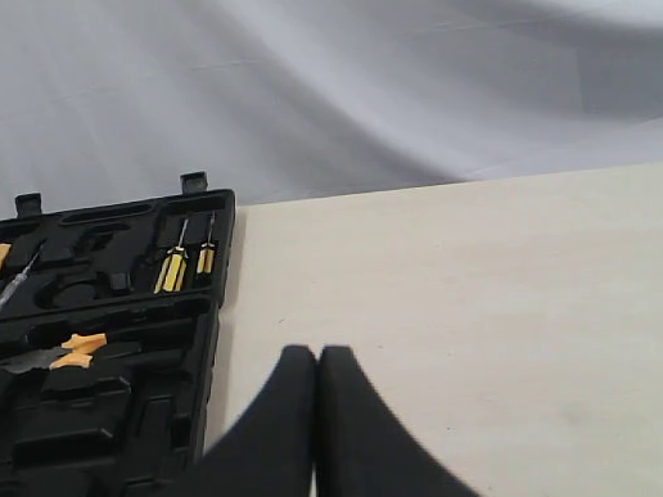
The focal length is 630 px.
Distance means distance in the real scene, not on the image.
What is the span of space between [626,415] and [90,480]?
294 mm

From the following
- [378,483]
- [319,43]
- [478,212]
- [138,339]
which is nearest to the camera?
[378,483]

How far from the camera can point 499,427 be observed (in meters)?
0.37

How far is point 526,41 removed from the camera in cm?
98.9

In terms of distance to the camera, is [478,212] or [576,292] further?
[478,212]

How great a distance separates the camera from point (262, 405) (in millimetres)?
91

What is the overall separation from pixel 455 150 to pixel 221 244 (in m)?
0.62

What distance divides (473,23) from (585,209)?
0.50 meters

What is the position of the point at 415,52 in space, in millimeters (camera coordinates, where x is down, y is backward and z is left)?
(-313, -1010, -133)

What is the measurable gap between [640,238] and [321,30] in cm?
64.1

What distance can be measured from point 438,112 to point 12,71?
0.74m

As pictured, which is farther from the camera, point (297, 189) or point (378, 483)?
point (297, 189)

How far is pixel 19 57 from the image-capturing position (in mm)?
1072

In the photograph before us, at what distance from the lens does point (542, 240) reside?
0.55m

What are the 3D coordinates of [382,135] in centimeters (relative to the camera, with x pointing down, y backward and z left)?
(-19.3, -108.2, -8.6)

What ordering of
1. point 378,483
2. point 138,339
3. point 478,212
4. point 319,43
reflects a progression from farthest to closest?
1. point 319,43
2. point 478,212
3. point 138,339
4. point 378,483

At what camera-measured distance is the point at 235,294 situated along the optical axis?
21.07 inches

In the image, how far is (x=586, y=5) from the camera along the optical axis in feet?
3.14

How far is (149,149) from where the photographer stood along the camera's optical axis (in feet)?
3.76

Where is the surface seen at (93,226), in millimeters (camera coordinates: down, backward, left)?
(-22, -643, 245)

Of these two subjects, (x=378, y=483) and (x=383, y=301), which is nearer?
(x=378, y=483)

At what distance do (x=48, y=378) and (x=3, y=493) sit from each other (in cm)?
9.7

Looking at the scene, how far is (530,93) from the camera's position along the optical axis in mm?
1028
